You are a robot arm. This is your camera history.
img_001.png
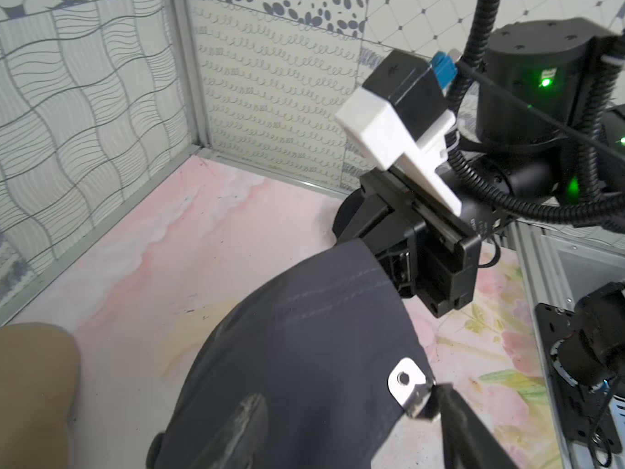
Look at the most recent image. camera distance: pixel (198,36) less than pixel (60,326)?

Nope

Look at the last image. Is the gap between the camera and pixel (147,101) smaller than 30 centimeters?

Nope

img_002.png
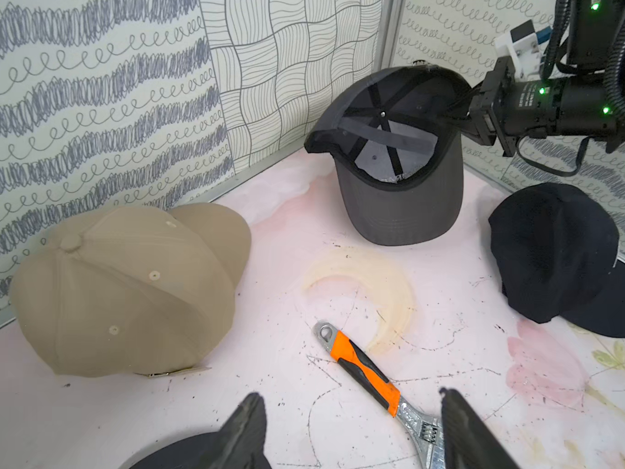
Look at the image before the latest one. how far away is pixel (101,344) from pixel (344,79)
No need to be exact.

Just about 53 centimeters.

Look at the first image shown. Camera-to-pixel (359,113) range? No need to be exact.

It's 14 centimeters away.

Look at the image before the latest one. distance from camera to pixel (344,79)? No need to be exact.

Pixel (344,79) sits about 57 centimeters away.

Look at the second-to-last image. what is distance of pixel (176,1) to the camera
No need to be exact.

About 58 centimeters.

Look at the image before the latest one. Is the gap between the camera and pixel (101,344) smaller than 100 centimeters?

Yep

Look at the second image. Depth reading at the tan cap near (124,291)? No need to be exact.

It's 30 centimeters away.

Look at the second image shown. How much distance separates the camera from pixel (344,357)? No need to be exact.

Approximately 35 centimeters.

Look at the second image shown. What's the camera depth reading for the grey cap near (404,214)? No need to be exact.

42 centimeters, roughly.

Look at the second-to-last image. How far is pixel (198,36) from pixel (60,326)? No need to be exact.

Around 51 centimeters.

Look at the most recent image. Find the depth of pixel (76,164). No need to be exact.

Depth: 38 centimeters.

